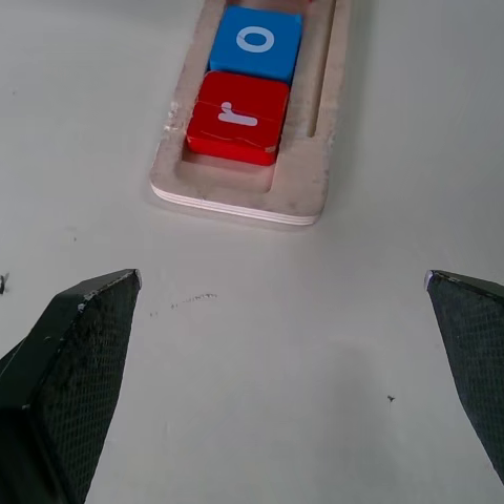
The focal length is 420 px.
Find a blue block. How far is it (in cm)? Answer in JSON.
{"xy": [257, 42], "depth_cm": 15.1}
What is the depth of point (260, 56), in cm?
14.8
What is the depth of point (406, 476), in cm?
11.2
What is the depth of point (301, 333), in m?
0.127
